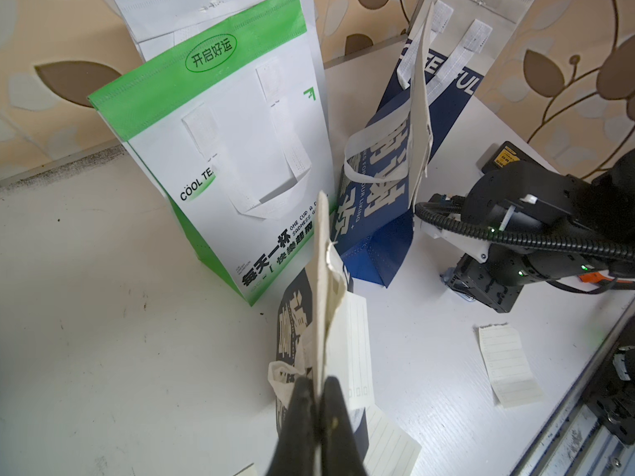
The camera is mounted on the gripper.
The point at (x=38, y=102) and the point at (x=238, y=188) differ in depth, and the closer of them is the point at (x=238, y=188).
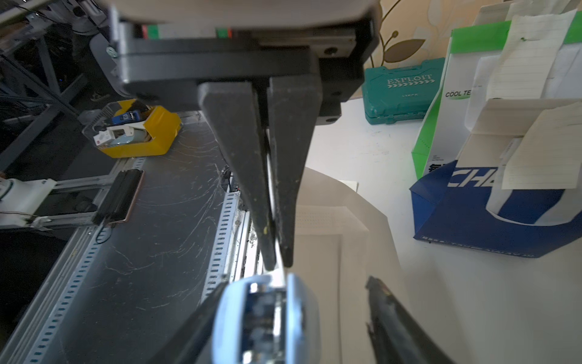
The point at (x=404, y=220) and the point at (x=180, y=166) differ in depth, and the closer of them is the point at (x=404, y=220).
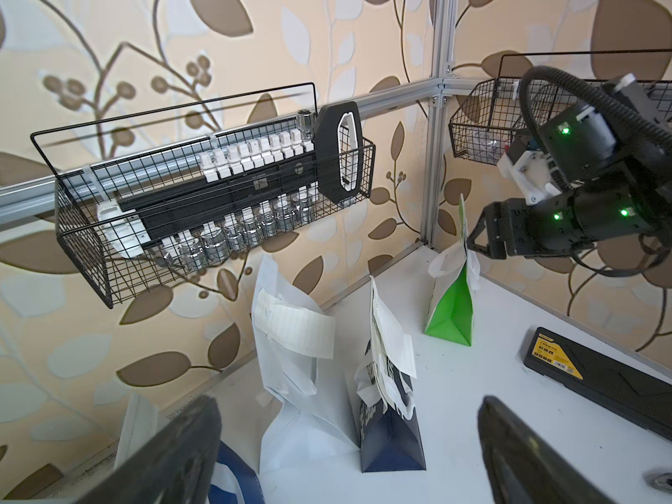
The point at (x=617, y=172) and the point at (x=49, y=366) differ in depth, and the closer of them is the point at (x=617, y=172).
